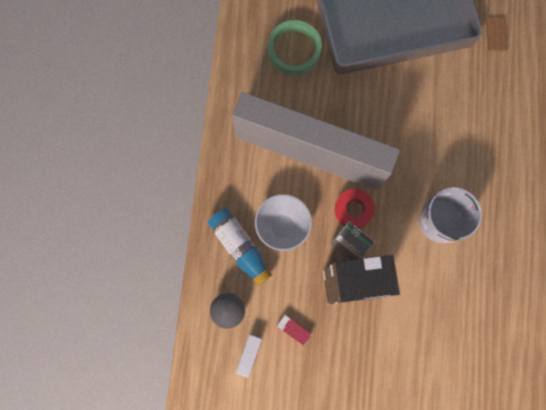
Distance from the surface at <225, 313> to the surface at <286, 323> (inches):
4.1 inches
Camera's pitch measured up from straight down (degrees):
10 deg
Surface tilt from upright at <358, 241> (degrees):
90 deg
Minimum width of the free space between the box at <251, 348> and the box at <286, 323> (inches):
1.2 inches
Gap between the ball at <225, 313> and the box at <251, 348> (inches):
0.9 inches
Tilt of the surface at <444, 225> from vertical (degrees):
90 deg
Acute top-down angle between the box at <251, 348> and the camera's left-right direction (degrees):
71 deg
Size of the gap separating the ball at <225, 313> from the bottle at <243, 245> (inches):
1.3 inches
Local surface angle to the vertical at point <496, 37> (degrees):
90 deg
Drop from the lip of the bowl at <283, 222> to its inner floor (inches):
1.6 inches
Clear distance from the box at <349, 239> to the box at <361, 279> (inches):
0.3 inches
